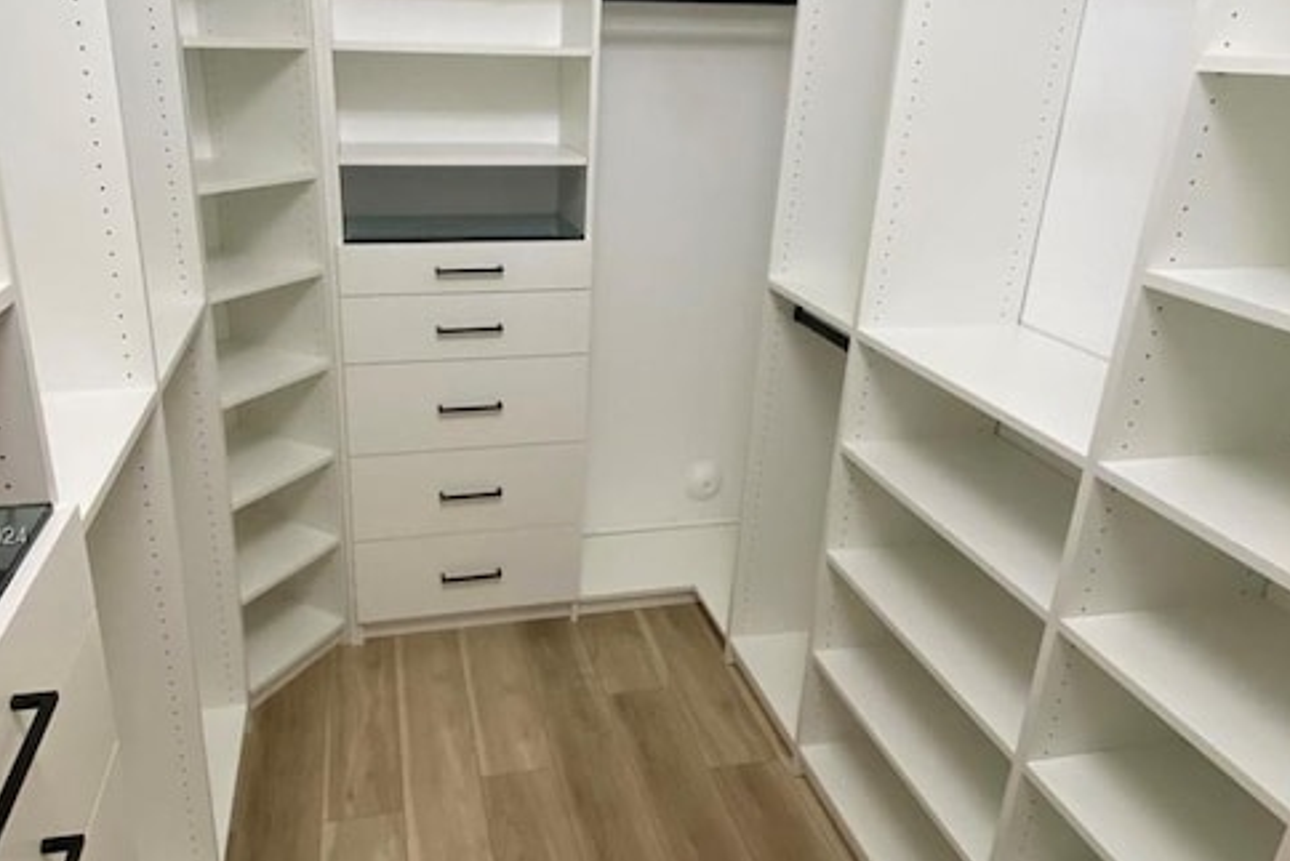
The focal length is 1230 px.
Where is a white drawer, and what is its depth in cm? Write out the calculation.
Location: (467, 267)
Edges: (342, 270), (590, 262)
Size in pixels = sqrt((590 - 342)**2 + (270 - 262)**2) = 248 px
Real size ~ 62.5 cm
Distance from the camera = focal length * real size / size in pixels = 1230 * 62.5 / 248 = 310.0 cm
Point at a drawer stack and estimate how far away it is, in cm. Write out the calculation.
Location: (465, 422)
Edges: (457, 614), (470, 243)
Size in pixels = sqrt((470 - 457)**2 + (614 - 243)**2) = 371 px
Real size ~ 99.5 cm
Distance from the camera = focal length * real size / size in pixels = 1230 * 99.5 / 371 = 329.9 cm
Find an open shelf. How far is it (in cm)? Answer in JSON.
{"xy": [1171, 838], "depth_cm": 198.8}
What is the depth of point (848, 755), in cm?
299.6
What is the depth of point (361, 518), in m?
3.35
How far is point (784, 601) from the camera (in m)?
3.55
